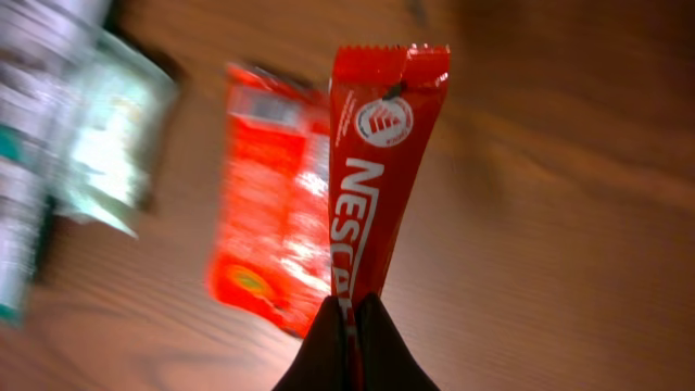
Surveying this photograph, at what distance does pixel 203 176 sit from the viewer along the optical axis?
0.832 ft

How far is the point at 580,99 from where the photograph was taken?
206mm

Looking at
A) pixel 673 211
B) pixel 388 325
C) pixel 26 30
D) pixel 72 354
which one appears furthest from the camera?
pixel 72 354

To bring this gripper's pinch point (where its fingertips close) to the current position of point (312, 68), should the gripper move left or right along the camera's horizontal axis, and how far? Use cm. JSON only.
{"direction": "left", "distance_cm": 2.1}

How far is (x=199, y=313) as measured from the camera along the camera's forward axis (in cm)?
26.9

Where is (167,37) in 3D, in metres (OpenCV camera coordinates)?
(-0.124, -0.110, 0.245)

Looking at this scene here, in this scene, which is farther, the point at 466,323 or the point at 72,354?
the point at 72,354

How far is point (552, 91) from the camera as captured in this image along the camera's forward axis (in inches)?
8.18

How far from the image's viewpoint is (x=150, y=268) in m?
0.272

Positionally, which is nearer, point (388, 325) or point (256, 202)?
point (388, 325)

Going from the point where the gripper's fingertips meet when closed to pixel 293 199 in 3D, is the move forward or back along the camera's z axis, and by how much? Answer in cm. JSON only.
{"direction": "forward", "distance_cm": 11.5}

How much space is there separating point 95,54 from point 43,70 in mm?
34

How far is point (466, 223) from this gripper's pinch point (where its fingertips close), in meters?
0.154

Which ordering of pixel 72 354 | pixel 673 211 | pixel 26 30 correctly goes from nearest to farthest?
pixel 673 211
pixel 26 30
pixel 72 354

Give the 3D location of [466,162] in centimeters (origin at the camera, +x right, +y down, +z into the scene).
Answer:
(7.7, -2.0, 22.1)

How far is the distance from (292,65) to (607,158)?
0.664 feet

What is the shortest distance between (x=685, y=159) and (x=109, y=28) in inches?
15.04

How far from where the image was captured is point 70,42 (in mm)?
222

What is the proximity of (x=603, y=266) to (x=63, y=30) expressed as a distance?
36.9 cm

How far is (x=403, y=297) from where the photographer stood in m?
0.240

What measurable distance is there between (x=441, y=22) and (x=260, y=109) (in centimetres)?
12.2

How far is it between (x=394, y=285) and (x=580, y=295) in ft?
0.380

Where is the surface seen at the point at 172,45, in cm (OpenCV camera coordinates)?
(-12.1, -10.4, 24.5)

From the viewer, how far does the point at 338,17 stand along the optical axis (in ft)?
0.734

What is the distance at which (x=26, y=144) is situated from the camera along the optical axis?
0.235 metres

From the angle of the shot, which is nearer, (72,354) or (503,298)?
(503,298)

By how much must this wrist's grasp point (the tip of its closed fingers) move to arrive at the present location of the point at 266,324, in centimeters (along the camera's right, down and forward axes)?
(-5.7, 6.1, 16.5)
